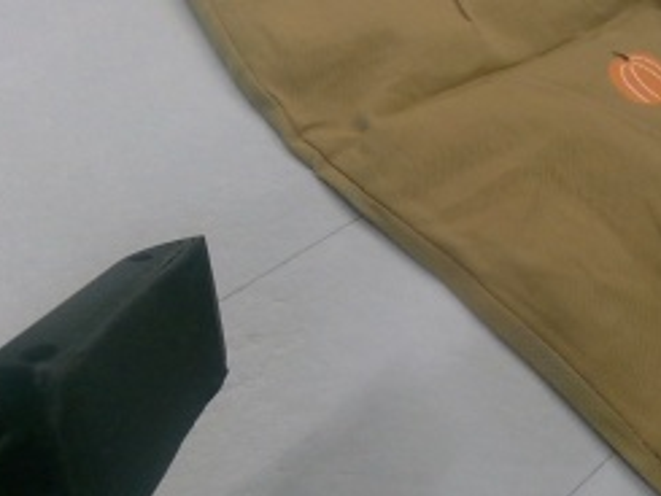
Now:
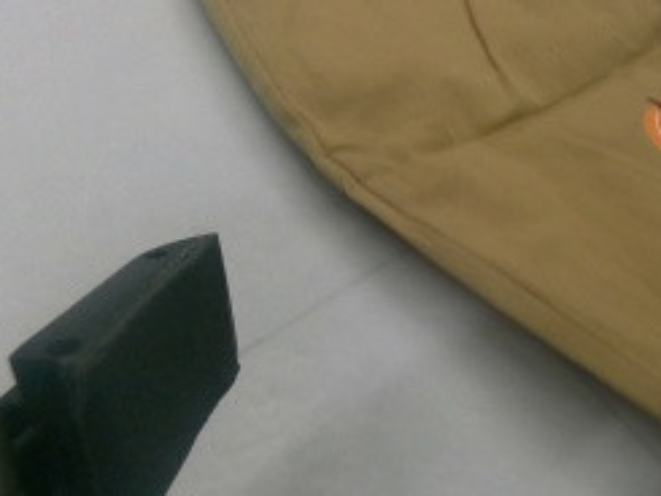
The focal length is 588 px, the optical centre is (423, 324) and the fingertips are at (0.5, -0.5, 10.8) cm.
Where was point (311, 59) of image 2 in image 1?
[279, 34]
